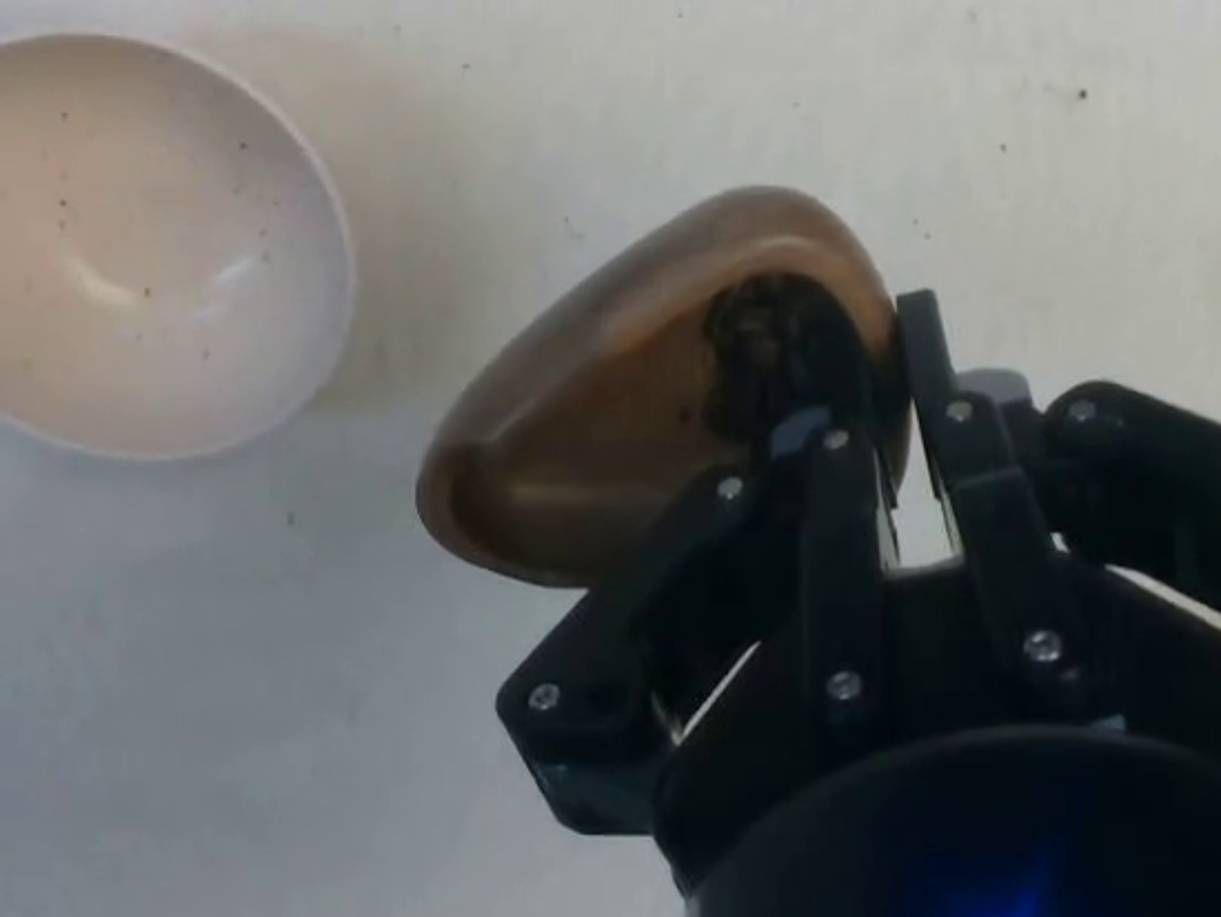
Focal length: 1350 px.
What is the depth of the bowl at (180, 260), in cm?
37.8
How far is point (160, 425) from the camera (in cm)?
39.8
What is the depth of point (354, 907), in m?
0.57
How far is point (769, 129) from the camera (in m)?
0.43
